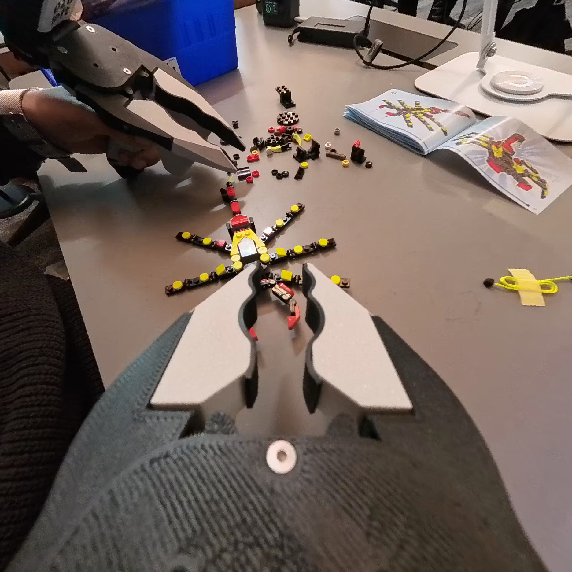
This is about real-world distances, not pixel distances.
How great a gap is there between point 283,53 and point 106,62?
0.40m

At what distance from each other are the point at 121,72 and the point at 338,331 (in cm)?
28.3

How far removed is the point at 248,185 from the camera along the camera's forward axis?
288mm

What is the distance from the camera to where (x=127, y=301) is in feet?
0.72

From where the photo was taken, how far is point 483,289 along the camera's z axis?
204 millimetres

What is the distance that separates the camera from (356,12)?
0.56 meters

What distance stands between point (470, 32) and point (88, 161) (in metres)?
0.69

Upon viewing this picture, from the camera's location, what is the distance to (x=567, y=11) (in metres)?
1.93

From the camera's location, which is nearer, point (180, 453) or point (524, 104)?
point (180, 453)

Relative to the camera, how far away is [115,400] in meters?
0.06

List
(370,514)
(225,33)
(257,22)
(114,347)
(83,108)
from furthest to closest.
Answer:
(257,22)
(225,33)
(83,108)
(114,347)
(370,514)

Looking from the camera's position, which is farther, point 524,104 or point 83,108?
point 524,104

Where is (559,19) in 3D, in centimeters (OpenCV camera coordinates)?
(138.5, -135.0, 126.5)

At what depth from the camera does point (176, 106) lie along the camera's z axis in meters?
0.25

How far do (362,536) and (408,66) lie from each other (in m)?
0.58

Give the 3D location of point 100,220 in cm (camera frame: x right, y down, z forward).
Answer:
(-20.8, -7.4, 27.4)

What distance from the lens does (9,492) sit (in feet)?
0.43

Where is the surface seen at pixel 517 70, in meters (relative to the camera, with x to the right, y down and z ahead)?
(0.342, -0.318, 0.368)

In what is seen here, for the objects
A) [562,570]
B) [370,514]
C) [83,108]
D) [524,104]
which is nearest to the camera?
[370,514]

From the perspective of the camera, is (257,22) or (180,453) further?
(257,22)

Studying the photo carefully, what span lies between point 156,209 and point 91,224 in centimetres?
7.2

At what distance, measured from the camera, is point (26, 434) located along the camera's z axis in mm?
145

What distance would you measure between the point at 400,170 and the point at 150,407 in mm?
322
